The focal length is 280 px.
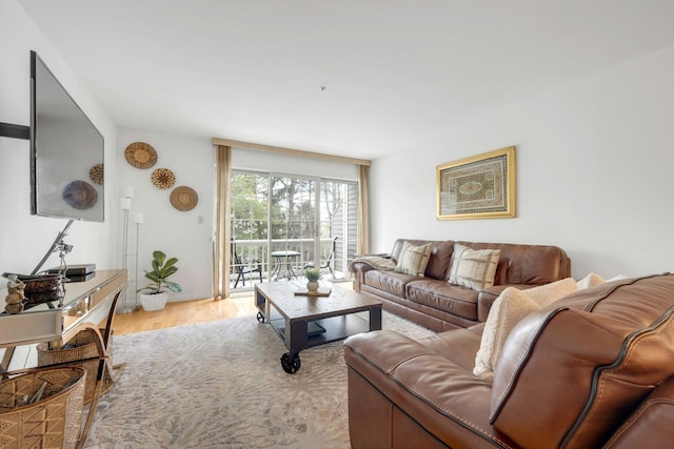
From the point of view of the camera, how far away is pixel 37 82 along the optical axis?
1.34 metres

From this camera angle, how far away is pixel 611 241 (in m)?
2.35

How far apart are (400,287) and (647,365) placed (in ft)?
8.65

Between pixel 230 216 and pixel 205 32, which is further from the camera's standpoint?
pixel 230 216

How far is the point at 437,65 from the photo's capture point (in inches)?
89.0

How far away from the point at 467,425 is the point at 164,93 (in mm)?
3359

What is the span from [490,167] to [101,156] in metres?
3.84

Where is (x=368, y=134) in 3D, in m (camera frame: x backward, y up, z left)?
(-3.89, 1.27, -0.44)

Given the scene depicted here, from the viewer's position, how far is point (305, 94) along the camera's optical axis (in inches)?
107

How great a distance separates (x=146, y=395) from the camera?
67.8 inches

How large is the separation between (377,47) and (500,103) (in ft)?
5.73

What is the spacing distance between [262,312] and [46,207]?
6.25 ft

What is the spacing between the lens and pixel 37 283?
1177 mm

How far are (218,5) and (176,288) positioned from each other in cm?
312

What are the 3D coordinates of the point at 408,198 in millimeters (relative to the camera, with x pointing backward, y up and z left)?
(-4457, 423, -1143)

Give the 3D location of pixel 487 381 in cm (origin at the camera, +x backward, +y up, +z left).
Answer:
(-89, -50, -48)

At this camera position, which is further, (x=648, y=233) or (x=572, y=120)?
(x=572, y=120)

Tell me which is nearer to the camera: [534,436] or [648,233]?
[534,436]

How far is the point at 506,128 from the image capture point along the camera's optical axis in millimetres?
3100

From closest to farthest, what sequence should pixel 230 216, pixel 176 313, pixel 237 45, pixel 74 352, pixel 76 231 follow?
pixel 74 352 → pixel 237 45 → pixel 76 231 → pixel 176 313 → pixel 230 216

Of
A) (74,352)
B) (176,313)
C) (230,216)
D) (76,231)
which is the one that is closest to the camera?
(74,352)

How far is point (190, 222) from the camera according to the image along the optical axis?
3.96 meters

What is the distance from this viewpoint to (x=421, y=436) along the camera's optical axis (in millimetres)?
824
